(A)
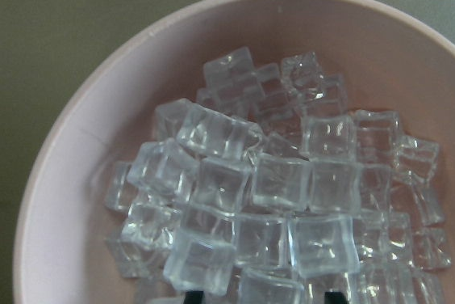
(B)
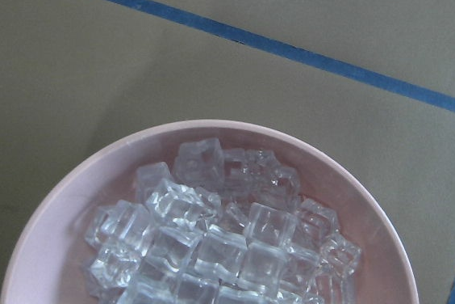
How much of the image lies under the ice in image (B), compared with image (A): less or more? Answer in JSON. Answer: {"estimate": "less"}
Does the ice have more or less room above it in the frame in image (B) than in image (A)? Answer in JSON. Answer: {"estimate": "more"}
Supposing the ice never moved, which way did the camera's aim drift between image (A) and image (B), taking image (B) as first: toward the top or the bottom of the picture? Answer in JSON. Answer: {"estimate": "the bottom"}
